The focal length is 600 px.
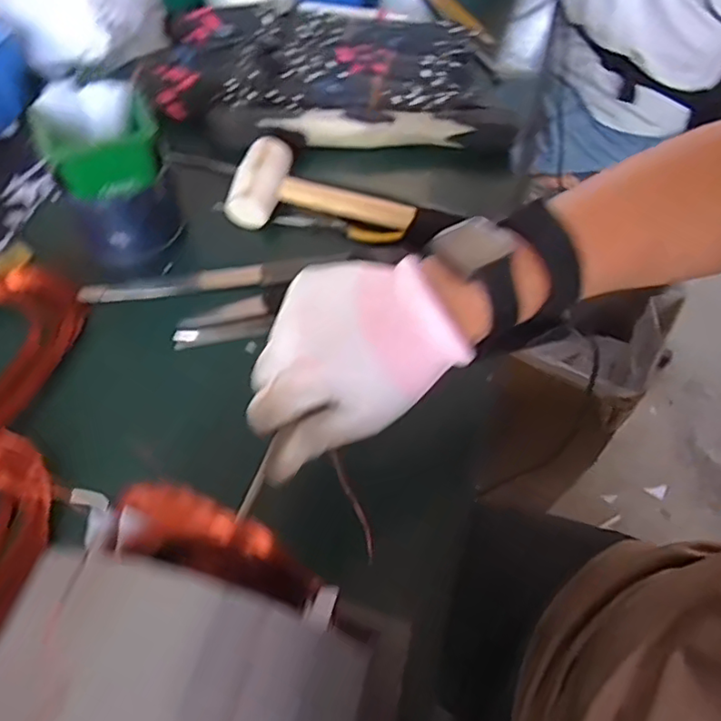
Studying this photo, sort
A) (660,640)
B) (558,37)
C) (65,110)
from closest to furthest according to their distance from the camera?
(660,640) < (65,110) < (558,37)

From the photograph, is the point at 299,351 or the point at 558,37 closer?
the point at 299,351

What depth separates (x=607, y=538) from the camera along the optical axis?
0.597 m

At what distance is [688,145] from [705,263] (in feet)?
0.229

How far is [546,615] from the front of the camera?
1.674ft

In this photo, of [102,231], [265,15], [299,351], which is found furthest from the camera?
[265,15]

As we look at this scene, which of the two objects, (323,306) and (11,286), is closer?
(323,306)

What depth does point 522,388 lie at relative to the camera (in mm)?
904

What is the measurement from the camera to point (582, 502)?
1.275m

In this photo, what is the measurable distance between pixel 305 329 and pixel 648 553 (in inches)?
15.45

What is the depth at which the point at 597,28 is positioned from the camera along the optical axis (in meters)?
0.944

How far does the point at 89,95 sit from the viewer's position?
497 mm

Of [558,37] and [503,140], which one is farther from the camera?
[558,37]

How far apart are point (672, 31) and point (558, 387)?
0.572m

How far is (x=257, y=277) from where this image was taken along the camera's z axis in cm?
54.1

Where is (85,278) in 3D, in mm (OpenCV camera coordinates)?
(-243, -73, 536)

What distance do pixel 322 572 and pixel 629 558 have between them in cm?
29.1

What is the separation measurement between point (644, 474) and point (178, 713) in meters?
1.298

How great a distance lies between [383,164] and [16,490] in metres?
0.468

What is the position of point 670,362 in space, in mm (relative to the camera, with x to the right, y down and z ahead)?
(746, 5, 1455)

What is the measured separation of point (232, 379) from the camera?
68.2 centimetres

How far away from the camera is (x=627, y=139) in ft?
3.415

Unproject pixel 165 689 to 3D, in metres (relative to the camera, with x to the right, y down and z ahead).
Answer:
(-0.064, 0.108, 0.198)
